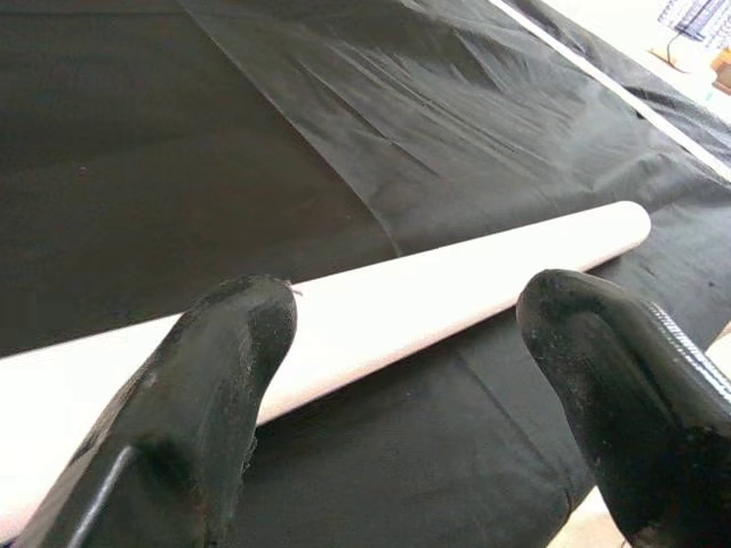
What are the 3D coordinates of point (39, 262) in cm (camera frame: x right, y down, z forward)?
(-14.2, -0.5, 19.7)

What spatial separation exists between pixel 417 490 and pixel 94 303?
0.518ft

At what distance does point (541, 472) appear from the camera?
21.8cm

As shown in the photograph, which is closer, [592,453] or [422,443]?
[592,453]

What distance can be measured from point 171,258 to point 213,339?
170mm

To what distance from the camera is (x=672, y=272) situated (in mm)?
387

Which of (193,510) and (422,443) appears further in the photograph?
(422,443)

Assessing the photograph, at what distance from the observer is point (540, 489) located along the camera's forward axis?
0.696 ft

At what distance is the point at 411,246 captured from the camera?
0.949 feet

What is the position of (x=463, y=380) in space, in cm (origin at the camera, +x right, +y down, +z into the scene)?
(4.8, 5.6, 24.1)

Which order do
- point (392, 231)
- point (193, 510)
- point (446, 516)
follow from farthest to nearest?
1. point (392, 231)
2. point (446, 516)
3. point (193, 510)

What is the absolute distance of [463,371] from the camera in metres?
0.245

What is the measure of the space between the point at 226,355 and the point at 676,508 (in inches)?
2.57

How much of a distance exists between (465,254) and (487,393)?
75mm

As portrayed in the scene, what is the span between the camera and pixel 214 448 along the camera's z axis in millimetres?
65

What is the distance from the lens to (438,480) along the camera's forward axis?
0.202 metres

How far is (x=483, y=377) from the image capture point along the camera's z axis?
246mm

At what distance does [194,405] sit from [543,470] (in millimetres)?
204

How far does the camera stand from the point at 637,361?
66mm

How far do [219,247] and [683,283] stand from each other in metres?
0.364

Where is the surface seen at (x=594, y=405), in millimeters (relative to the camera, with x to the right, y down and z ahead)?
(37, 22, 76)

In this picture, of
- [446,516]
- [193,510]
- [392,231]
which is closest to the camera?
[193,510]

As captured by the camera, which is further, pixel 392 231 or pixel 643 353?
pixel 392 231
